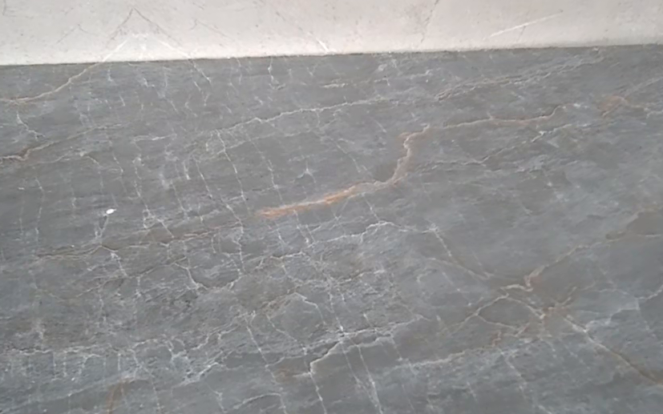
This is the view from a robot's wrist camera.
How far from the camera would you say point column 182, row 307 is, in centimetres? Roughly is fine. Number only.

24

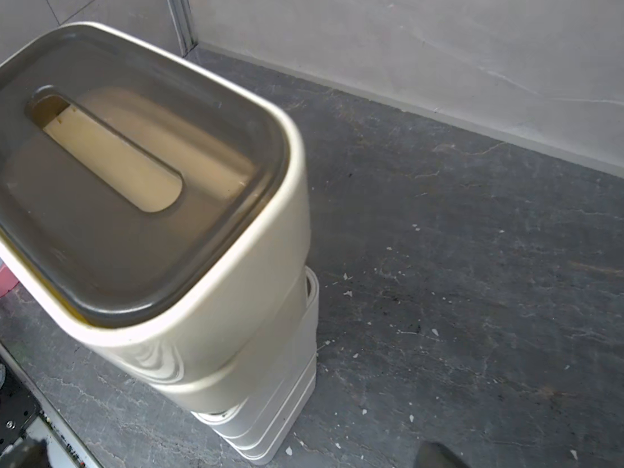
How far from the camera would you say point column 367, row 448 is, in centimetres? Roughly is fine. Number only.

44

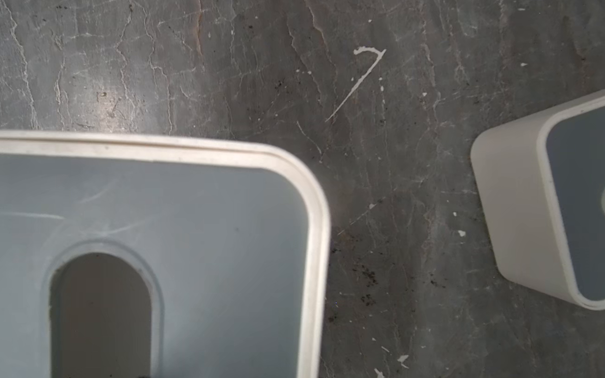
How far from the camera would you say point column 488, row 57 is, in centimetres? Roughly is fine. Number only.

29

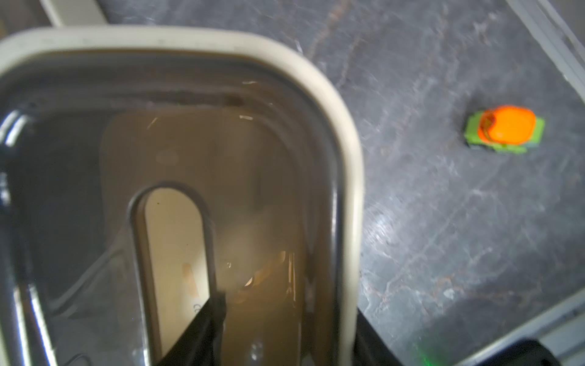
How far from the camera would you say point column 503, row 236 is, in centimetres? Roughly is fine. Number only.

20

